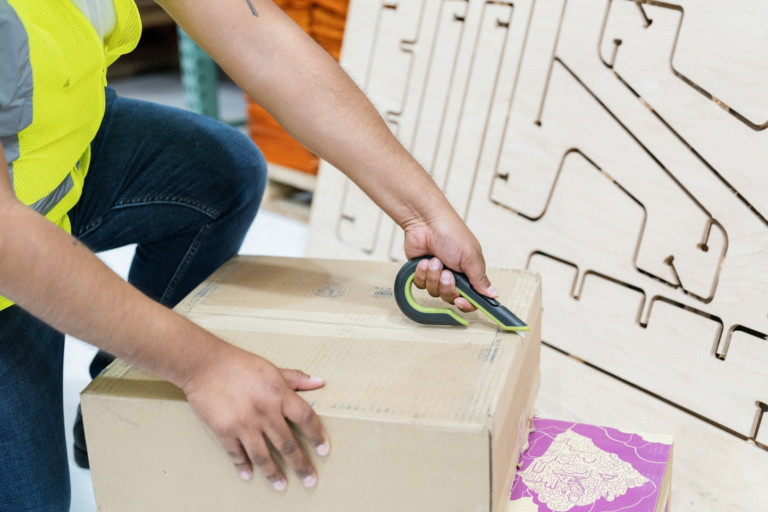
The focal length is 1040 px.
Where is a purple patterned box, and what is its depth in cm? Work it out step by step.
Pixel: (591, 470)
Endpoints: (517, 470), (671, 470)
Span in the image = 671 − 517 = 154 px
Physical span ≈ 18.5 cm
Distance from the camera = focal length × physical span / span in the image = 1040 × 18.5 / 154 = 124.9 cm
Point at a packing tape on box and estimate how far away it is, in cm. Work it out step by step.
Pixel: (337, 324)
Endpoints: (187, 317), (519, 335)
Span in the image = √((519 − 187)² + (335 − 317)²) = 332 px
Physical span ≈ 39.7 cm
Distance from the camera = focal length × physical span / span in the image = 1040 × 39.7 / 332 = 124.4 cm
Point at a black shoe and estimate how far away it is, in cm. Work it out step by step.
Pixel: (80, 442)
Endpoints: (77, 406), (83, 468)
Span in the image = √((83 − 77)² + (468 − 406)²) = 62 px
Physical span ≈ 9.0 cm
Distance from the camera = focal length × physical span / span in the image = 1040 × 9.0 / 62 = 151.0 cm
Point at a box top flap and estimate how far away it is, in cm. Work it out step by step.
Pixel: (354, 339)
Endpoints: (102, 373), (520, 358)
Span in the image = √((520 − 102)² + (373 − 358)²) = 418 px
Physical span ≈ 48.3 cm
Distance from the camera = focal length × physical span / span in the image = 1040 × 48.3 / 418 = 120.2 cm
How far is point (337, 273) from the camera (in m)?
1.38
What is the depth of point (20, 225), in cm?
99.1
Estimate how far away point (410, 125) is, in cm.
188.6
